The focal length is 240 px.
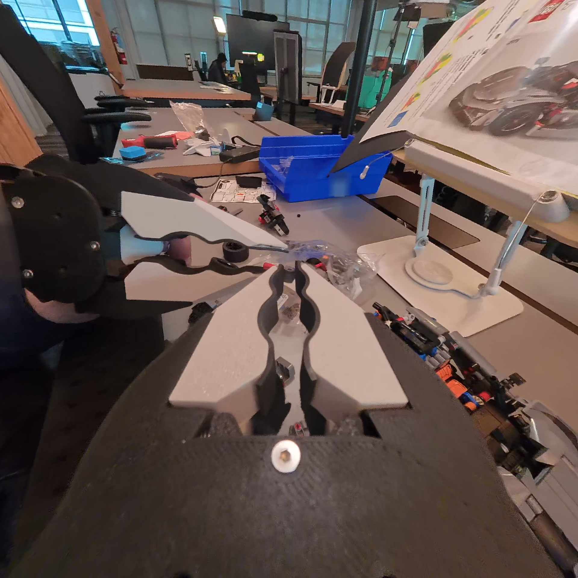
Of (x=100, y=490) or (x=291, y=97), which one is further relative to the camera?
(x=291, y=97)

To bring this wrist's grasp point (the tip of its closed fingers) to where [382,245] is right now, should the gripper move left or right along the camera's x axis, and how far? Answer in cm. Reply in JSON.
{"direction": "right", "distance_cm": 18.1}

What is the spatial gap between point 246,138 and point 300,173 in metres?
0.56

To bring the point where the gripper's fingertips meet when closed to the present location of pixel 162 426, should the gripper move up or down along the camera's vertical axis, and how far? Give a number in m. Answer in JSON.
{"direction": "down", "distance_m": 0.048}

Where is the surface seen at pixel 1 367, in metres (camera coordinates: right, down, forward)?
(-0.317, 0.086, 0.268)

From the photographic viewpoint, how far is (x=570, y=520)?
15.4cm

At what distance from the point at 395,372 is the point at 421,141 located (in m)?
0.37

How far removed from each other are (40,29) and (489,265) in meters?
7.42

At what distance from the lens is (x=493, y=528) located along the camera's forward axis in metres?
0.04

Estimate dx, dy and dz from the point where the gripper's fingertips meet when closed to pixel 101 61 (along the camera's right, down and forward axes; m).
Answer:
(-3.332, -4.029, 4.159)

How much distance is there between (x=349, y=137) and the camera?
739mm

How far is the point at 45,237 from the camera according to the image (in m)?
0.14

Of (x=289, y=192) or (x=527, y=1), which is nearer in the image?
(x=527, y=1)

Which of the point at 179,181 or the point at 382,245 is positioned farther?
the point at 179,181

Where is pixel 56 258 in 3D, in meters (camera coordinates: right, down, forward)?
(-0.136, -0.018, 0.141)

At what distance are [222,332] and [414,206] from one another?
675 millimetres

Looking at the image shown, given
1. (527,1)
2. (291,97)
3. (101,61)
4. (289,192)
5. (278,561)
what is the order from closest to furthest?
(278,561) < (527,1) < (289,192) < (291,97) < (101,61)

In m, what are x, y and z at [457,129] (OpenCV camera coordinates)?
(0.203, -0.193, 0.293)

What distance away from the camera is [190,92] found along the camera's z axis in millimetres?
1506

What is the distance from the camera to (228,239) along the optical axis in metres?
0.15

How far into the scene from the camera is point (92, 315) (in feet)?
0.77

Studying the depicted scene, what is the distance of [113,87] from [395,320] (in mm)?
5885

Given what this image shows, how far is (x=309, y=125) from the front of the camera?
4.48 m

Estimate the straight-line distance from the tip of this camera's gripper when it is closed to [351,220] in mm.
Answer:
441

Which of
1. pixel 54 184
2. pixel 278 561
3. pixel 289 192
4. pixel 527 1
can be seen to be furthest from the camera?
pixel 289 192

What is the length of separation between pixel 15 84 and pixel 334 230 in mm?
5317

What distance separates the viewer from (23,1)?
4081 mm
